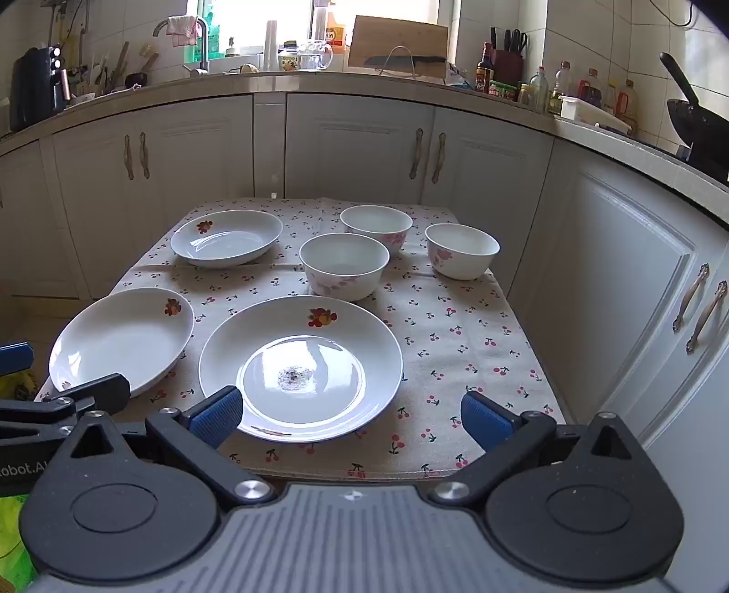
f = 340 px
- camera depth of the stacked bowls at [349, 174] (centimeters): not in view
